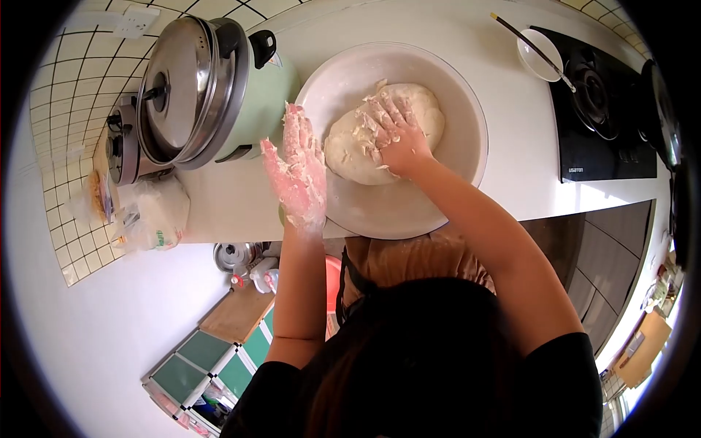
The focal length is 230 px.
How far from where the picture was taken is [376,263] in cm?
38.7

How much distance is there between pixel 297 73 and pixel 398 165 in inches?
11.83

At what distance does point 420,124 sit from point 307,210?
10.43 inches

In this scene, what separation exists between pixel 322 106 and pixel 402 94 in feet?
0.524

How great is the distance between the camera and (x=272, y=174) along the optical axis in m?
0.229

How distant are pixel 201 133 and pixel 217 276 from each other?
1.374 metres

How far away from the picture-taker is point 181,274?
124.8cm

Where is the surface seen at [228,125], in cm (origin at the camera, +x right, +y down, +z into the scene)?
(-17.8, -13.8, 28.4)

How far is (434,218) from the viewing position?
0.390 meters

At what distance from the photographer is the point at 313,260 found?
0.299 metres

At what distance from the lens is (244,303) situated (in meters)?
1.242

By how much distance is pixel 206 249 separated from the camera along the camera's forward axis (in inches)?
55.55

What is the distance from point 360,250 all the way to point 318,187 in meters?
0.204

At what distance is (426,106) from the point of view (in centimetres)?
35.7

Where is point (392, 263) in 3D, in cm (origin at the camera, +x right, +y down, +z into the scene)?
(7.6, 7.9, 36.6)

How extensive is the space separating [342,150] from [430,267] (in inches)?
10.54

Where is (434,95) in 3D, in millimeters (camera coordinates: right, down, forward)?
(167, -233, 363)

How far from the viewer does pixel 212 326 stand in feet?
3.522
